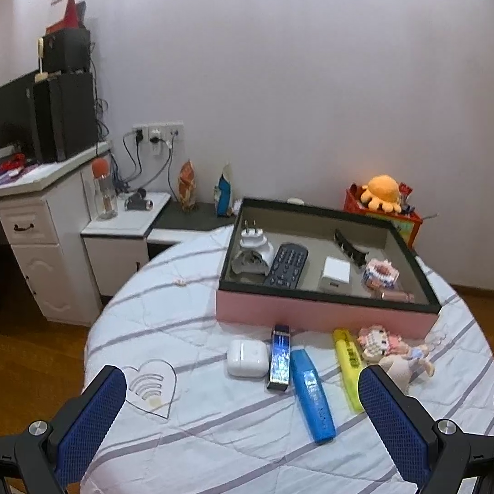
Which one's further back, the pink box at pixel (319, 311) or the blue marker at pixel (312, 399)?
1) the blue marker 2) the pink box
2) the pink box
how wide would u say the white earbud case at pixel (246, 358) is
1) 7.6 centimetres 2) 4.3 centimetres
2) 4.3 centimetres
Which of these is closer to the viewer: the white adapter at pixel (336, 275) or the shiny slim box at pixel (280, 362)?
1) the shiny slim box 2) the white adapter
1) the shiny slim box
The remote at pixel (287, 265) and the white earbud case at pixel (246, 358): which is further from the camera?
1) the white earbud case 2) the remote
2) the remote
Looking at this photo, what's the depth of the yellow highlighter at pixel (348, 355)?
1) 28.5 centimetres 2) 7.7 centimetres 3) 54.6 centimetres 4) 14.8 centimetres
1) 28.5 centimetres
